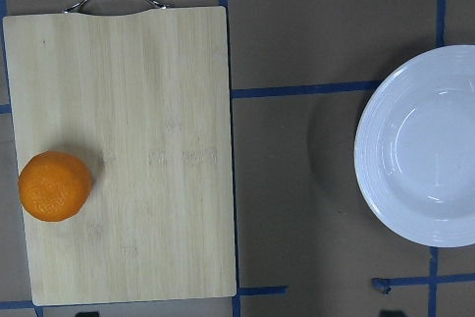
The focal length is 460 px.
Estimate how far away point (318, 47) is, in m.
0.510
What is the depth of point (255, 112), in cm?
52.0
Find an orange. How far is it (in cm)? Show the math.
Location: (55, 185)
Opposite edges: (32, 215), (75, 155)
Apparent size = √((75 - 32)² + (215 - 155)²) = 74 px
Actual size ≈ 7.5 cm
Distance = focal length × actual size / apparent size = 460 × 7.5 / 74 = 46.6 cm
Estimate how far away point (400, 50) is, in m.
0.512
